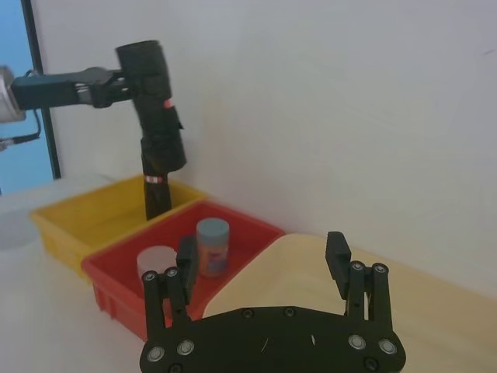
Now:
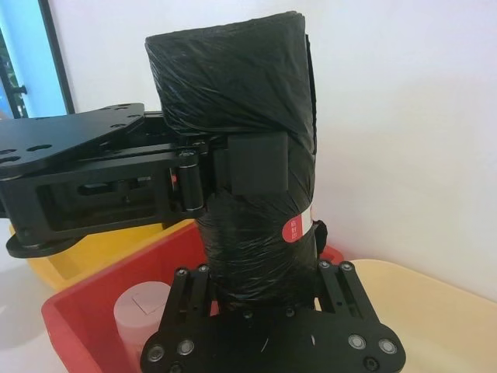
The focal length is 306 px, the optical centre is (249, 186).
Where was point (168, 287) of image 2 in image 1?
[174, 251]
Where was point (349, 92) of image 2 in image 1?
[292, 124]
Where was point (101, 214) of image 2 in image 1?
moved
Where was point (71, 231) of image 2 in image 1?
moved
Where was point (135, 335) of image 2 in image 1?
hidden
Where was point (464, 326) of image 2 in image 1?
hidden
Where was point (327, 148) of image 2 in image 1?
[277, 160]
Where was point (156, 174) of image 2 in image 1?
moved
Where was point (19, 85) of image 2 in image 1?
out of view
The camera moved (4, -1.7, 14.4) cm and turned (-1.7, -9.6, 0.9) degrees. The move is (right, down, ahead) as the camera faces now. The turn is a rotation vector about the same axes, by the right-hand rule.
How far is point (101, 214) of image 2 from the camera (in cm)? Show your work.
In image 1: it moved, so can't triangulate
Estimated depth ~ 8.7 cm
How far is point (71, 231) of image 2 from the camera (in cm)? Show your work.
In image 1: it moved, so can't triangulate
Estimated depth ~ 8.5 cm
